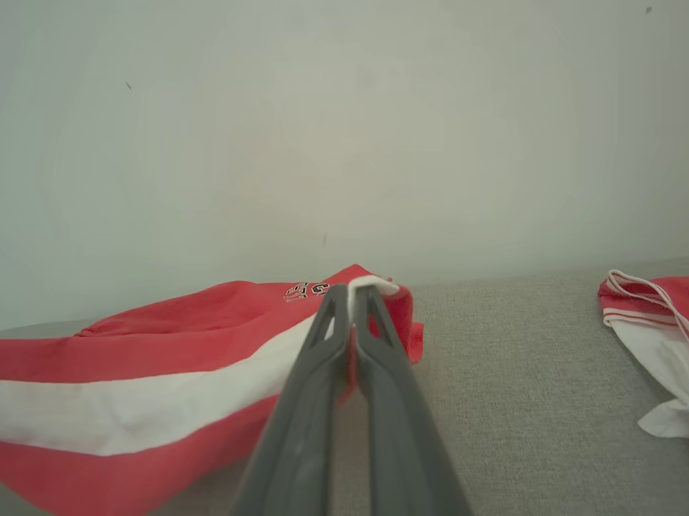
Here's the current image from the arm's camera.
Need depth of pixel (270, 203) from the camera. I'd estimate 49.3 cm.
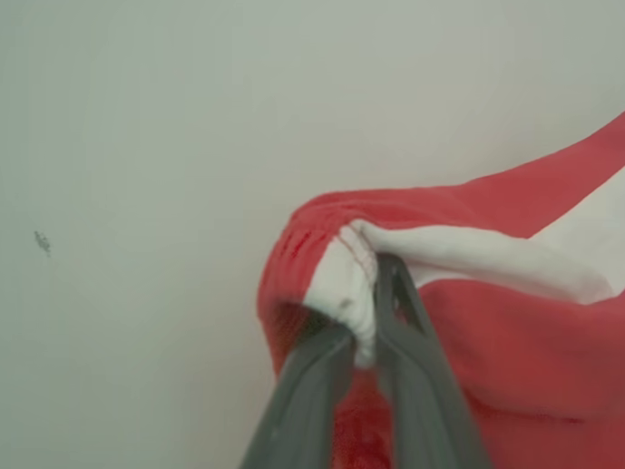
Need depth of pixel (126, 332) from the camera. I'd estimate 23.0 cm.
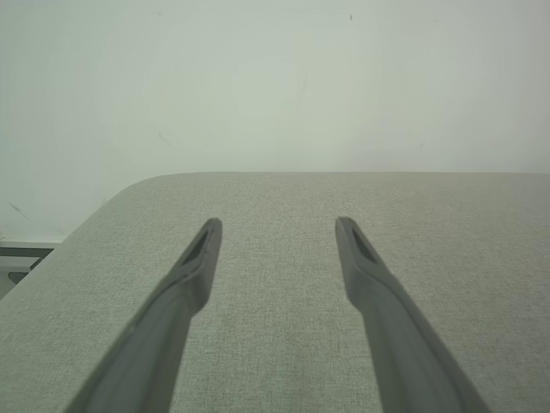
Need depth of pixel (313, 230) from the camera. I'd estimate 31.8 cm.
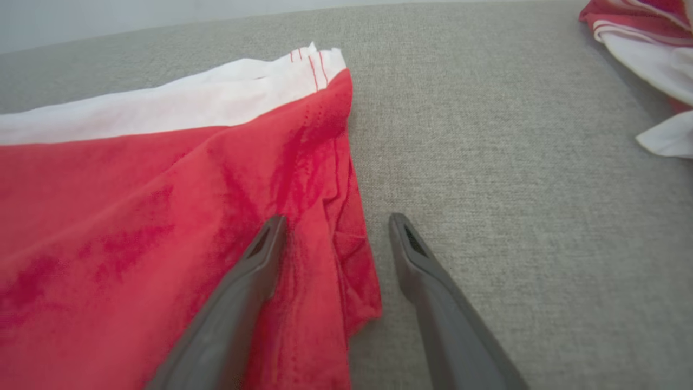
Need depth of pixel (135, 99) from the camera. I'd estimate 15.1 cm.
